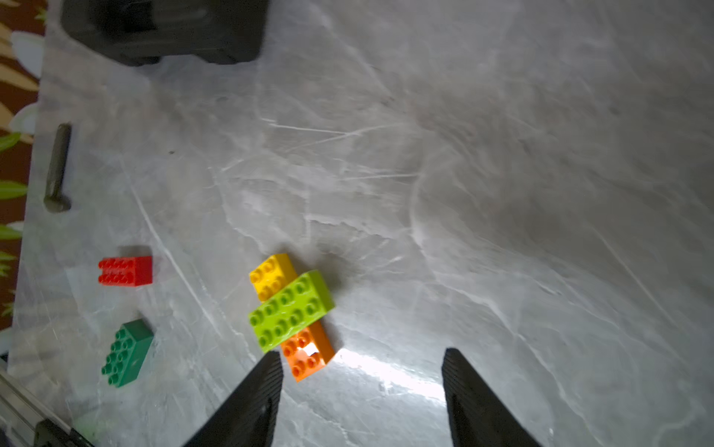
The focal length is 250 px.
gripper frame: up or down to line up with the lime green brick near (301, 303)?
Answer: down
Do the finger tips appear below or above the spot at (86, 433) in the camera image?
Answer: above
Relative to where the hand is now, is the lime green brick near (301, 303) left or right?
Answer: left
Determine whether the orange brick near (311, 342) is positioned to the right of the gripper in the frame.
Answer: nope
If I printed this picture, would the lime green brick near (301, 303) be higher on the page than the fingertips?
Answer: yep
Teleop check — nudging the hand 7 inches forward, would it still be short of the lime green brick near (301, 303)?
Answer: nope
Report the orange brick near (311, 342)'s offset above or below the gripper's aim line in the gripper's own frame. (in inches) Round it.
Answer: down 3 inches
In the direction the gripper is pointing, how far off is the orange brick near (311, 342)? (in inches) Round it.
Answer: roughly 3 inches
